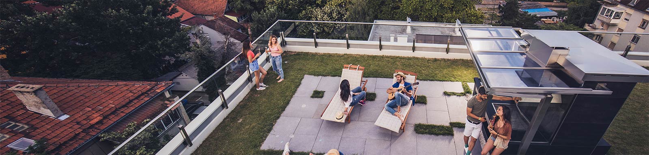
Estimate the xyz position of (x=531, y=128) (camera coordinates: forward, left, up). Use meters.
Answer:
(5.34, -4.00, -0.99)

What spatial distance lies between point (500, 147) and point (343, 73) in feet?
14.9

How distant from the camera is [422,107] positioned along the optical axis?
25.3 feet

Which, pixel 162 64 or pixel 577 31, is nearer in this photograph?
pixel 577 31

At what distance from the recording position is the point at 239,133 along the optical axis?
7.43 m

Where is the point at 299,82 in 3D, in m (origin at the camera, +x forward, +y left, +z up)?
(9.52, 0.88, -0.17)

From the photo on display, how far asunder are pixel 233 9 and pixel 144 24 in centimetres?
2144

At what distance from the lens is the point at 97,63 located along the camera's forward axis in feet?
64.6

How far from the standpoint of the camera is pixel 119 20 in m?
19.4

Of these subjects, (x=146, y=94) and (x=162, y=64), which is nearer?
(x=146, y=94)

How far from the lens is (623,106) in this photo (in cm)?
767

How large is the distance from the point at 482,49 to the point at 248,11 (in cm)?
3835

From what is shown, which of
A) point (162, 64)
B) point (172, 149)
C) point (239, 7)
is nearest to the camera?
point (172, 149)

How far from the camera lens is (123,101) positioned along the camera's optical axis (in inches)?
496

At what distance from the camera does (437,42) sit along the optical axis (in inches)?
403

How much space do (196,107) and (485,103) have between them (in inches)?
265

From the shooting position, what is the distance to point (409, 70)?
31.8ft

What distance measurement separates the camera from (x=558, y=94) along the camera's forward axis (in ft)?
16.3

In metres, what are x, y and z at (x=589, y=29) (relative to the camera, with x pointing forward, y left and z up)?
(47.78, -45.96, 8.30)

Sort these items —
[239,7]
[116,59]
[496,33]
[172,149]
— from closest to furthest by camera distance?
[172,149], [496,33], [116,59], [239,7]

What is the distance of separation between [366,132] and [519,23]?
2158 inches

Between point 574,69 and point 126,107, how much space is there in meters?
15.3

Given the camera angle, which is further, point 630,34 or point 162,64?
point 162,64
